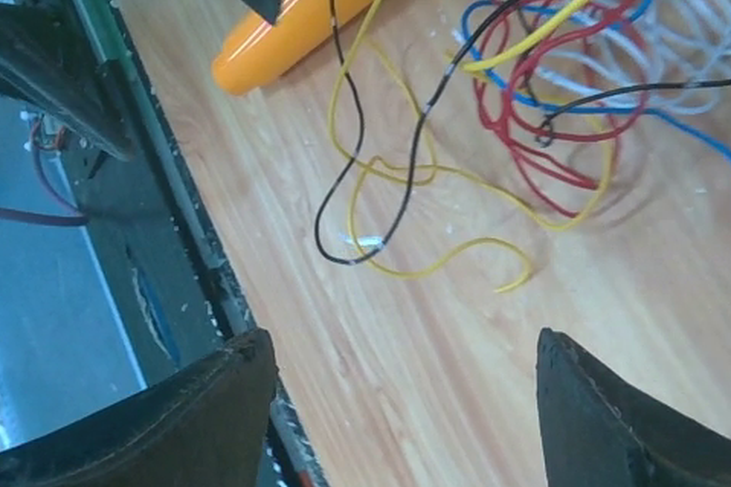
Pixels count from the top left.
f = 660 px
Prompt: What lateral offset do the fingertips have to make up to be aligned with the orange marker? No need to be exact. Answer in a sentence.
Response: Compared with the fingertips, the orange marker sits off to the side by 69 mm left.

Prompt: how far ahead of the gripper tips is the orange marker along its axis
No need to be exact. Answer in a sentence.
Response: The gripper's remaining advance to be level with the orange marker is 192 mm.

